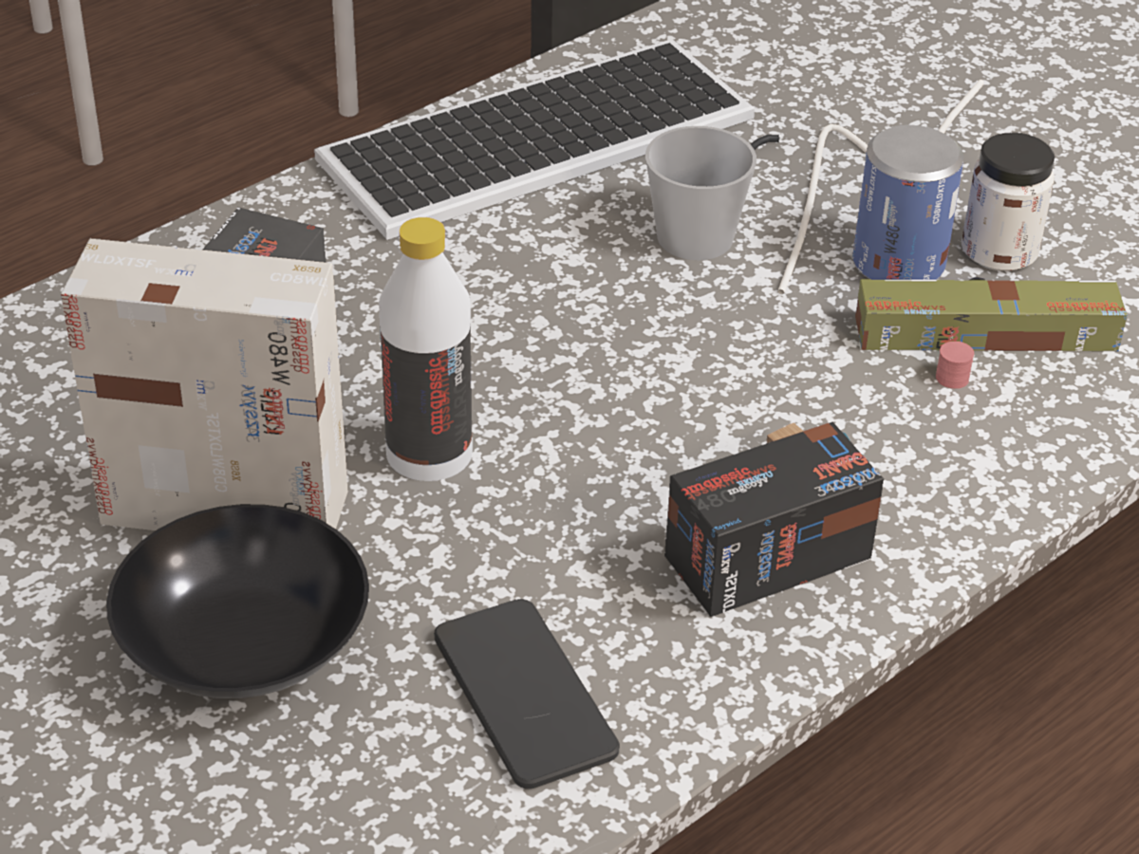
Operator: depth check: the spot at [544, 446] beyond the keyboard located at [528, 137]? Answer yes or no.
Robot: No.
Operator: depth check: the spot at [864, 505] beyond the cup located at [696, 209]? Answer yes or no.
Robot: No.
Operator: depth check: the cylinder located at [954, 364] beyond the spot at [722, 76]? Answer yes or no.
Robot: No.
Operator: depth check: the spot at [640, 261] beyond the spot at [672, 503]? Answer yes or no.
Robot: Yes.
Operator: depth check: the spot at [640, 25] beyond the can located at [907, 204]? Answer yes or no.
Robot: Yes.
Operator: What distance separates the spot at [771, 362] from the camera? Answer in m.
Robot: 1.62
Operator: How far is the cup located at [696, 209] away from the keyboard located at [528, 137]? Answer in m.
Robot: 0.21
